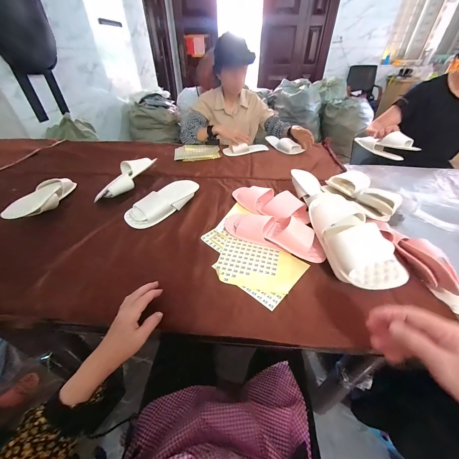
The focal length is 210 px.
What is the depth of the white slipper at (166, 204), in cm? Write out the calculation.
Edges: (128, 225), (196, 182)
Physical size across the view ≈ 24.7 cm
Size in the image = √((196 − 128)² + (225 − 182)²) = 80 px
Distance from the camera = focal length × physical size ÷ size in the image = 210 × 24.7 ÷ 80 = 64.8 cm
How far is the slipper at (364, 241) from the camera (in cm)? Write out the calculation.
Edges: (327, 192), (379, 290)
Physical size across the view ≈ 24.4 cm
Size in the image = √((379 − 327)² + (290 − 192)²) = 111 px
Distance from the camera = focal length × physical size ÷ size in the image = 210 × 24.4 ÷ 111 = 46.2 cm
